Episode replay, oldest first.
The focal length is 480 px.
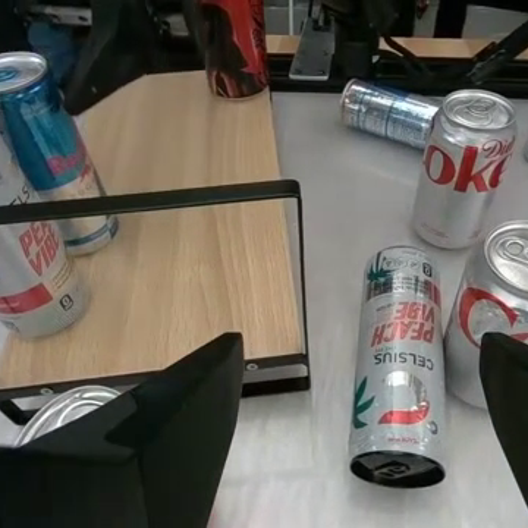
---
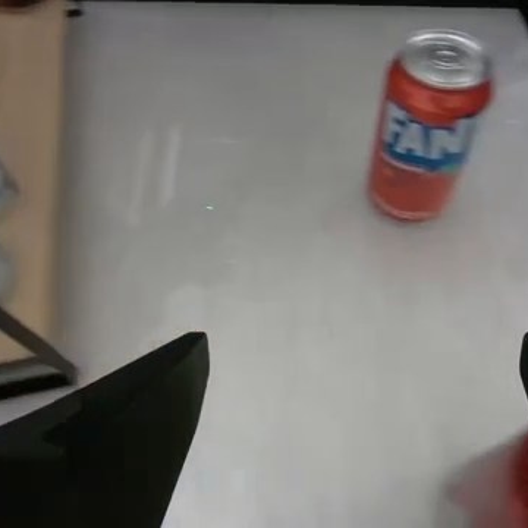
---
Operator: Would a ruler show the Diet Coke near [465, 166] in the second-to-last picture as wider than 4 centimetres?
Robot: yes
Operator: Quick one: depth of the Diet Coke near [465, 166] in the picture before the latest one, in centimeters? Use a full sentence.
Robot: From where the picture was taken, the Diet Coke near [465, 166] in the picture before the latest one is about 34.5 centimetres away.
